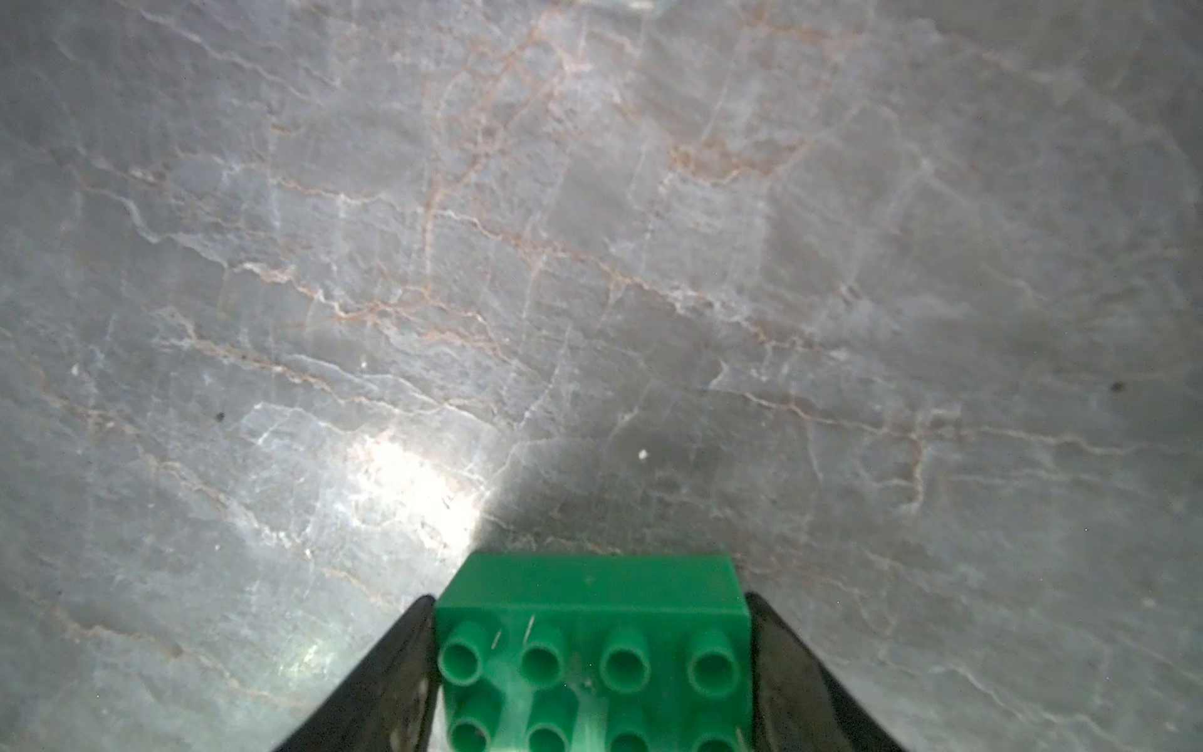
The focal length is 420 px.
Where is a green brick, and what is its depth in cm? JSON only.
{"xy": [595, 653], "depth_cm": 8.1}
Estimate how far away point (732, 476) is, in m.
0.095
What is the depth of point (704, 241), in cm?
8.9
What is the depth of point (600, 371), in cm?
9.5
